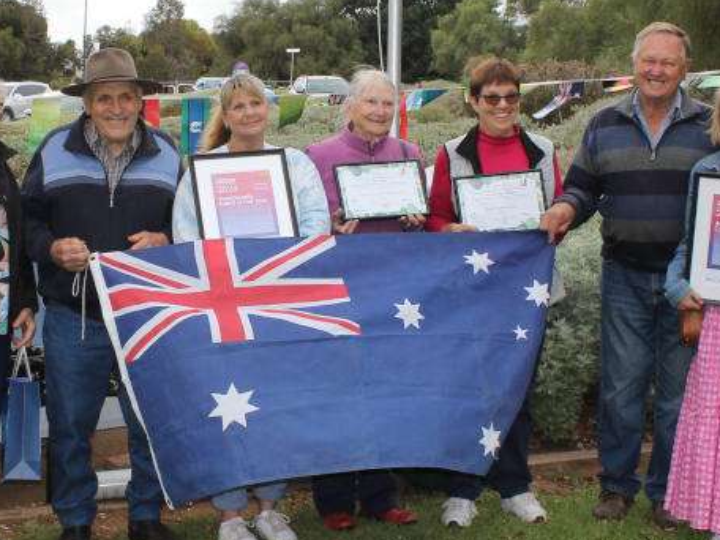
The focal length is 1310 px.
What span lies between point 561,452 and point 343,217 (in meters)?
2.52

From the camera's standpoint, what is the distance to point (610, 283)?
19.2 ft

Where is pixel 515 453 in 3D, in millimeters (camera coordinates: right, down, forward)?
(692, 826, 6021)

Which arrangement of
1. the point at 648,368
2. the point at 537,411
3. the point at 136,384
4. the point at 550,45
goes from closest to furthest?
the point at 136,384
the point at 648,368
the point at 537,411
the point at 550,45

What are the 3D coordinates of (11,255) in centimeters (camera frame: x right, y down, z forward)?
(-140, -6, 517)

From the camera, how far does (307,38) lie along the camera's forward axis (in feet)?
261

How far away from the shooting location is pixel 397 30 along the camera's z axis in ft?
29.1

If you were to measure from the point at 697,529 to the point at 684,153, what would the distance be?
157cm

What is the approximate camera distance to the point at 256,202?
208 inches

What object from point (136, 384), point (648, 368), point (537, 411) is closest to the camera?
point (136, 384)

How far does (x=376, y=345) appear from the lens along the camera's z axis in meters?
4.99

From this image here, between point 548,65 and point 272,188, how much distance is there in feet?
83.6

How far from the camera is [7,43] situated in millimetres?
58434

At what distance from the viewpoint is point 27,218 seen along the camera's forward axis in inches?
204

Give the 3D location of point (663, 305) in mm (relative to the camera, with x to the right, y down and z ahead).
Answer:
(1279, 149, 5738)

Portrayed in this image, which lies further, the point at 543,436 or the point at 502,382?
the point at 543,436

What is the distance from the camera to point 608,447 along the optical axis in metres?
6.06

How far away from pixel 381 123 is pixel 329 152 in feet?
0.84

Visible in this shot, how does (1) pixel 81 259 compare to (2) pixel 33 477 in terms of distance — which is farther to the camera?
(2) pixel 33 477

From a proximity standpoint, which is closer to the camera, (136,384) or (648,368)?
(136,384)

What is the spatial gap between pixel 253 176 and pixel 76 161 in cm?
71

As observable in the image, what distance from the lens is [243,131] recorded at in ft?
17.8

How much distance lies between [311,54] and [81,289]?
75.7 meters
